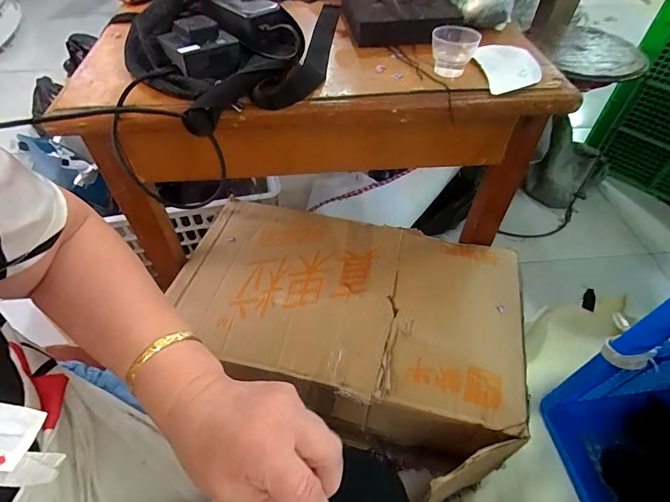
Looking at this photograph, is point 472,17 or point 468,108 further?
point 472,17

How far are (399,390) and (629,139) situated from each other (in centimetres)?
119.1

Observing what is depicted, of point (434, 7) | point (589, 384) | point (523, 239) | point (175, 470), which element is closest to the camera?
point (175, 470)

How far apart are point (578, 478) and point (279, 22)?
0.900m

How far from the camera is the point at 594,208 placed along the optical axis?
1195 mm

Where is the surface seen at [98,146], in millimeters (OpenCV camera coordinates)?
(-286, -127, 469)

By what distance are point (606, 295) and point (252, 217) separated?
0.873 meters

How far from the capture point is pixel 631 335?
555 millimetres

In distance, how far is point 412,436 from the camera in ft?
2.002

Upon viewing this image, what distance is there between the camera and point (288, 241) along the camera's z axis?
2.198 feet

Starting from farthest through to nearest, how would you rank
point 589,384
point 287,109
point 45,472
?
point 589,384
point 287,109
point 45,472

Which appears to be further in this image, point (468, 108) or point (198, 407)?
point (468, 108)

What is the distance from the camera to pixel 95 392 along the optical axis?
0.364 meters

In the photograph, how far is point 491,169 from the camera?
1.929ft

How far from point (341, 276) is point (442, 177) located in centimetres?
45.0

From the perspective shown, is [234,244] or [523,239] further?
[523,239]

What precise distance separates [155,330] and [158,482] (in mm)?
124

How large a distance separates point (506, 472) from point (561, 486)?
10.3 centimetres

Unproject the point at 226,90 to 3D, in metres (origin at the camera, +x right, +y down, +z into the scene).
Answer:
(-0.119, -0.177, 0.428)

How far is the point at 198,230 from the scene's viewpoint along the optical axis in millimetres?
825

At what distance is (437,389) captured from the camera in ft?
1.753

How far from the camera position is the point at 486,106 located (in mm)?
479

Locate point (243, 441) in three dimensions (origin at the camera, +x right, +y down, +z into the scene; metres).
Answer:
(-0.054, 0.113, 0.230)
